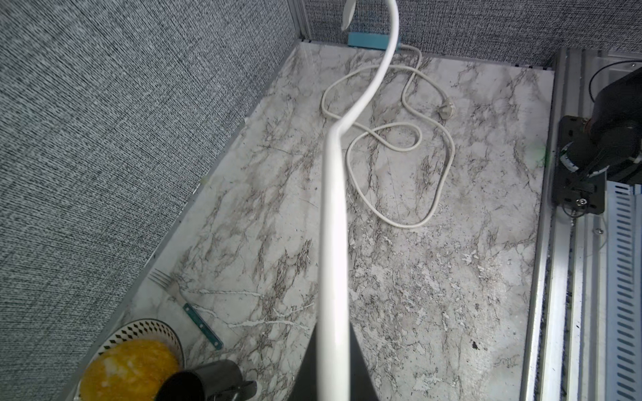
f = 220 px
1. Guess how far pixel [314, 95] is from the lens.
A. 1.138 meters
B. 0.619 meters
B.
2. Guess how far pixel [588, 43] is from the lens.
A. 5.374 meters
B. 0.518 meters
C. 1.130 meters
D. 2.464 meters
B.
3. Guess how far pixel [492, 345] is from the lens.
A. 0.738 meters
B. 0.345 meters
B.
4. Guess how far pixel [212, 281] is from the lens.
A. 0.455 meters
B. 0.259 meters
A.
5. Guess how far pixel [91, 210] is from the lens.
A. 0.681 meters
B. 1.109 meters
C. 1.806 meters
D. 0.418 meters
D.
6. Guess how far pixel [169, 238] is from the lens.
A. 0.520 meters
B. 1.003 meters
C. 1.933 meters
A.
